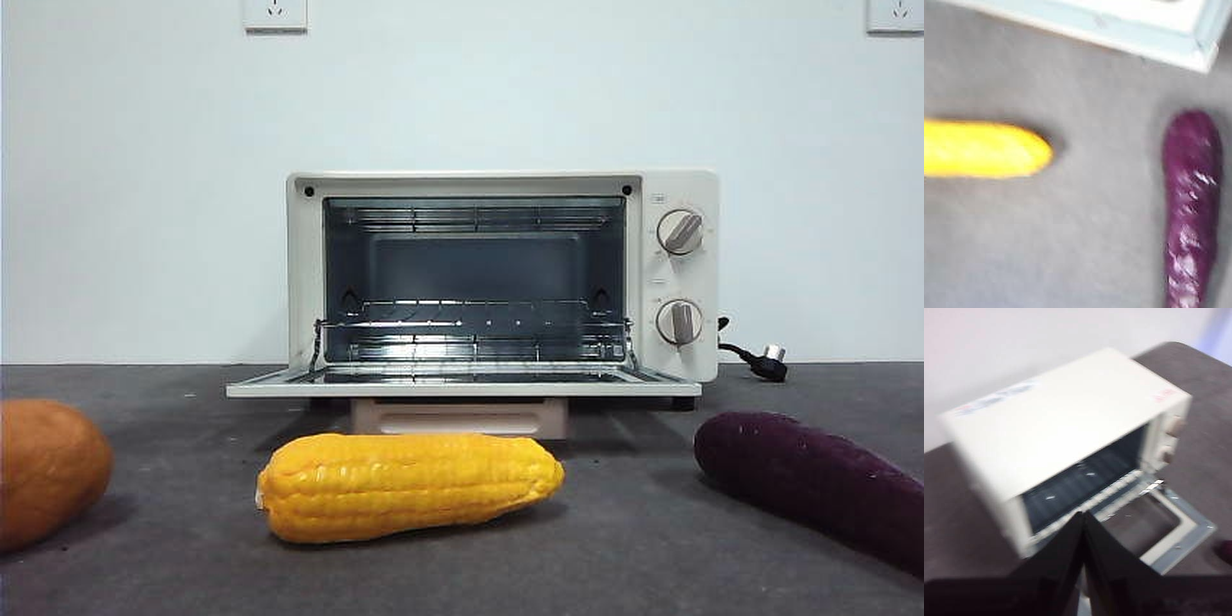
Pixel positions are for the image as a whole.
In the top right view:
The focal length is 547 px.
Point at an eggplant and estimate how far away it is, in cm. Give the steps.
Pixel: (1191, 220)
Opposite edges: (1164, 236), (1217, 237)
Size in the image = √((1217 - 1164)² + (237 - 236)²) = 53 px
Actual size ≈ 3.5 cm
Depth = focal length × actual size / size in the image = 547 × 3.5 / 53 = 36.1 cm
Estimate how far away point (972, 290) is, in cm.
42.8
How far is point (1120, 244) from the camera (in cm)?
40.3
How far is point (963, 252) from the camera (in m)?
0.437
